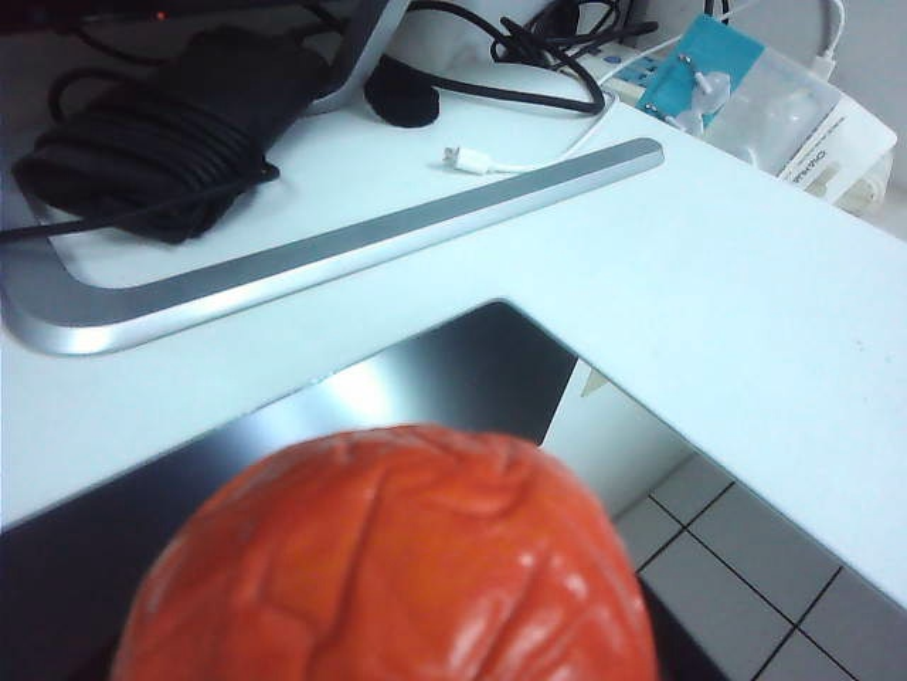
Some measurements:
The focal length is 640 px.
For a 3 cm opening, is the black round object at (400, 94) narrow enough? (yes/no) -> no
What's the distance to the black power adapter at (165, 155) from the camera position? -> 24.4 cm
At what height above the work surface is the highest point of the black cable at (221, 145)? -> 3.7 cm
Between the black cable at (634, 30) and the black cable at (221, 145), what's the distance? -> 46.2 cm
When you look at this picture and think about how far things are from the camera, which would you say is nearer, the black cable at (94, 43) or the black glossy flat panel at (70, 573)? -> the black glossy flat panel
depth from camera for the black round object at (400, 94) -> 35.6 cm
